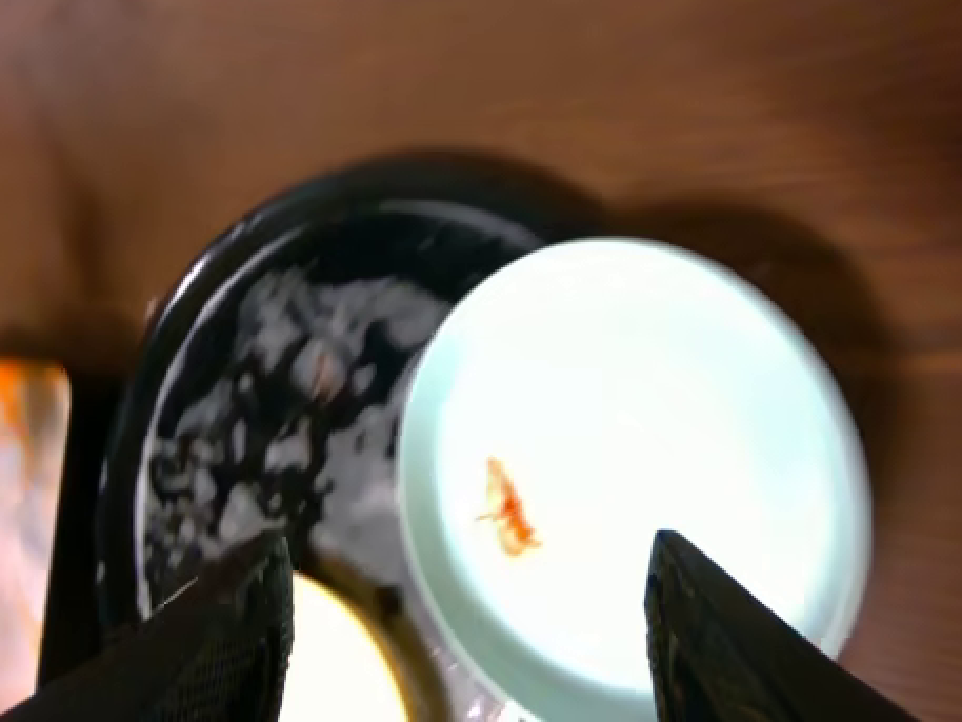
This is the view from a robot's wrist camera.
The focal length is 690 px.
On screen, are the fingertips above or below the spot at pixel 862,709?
Above
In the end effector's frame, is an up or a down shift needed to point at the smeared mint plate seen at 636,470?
Down
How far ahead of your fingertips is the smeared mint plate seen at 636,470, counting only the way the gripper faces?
6in
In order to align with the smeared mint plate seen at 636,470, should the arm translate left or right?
Right
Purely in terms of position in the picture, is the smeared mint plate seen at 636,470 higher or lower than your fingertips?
Higher
